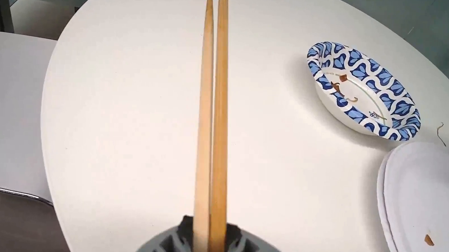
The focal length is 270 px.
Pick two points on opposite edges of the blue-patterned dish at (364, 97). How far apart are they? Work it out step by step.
True size: about 17.1 cm
Edge pixels: (309, 50), (413, 136)
Size in the image = sqrt((413 - 309)^2 + (136 - 50)^2) = 135 px
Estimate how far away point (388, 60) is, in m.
0.541
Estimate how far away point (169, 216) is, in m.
0.213
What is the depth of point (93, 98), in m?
0.258
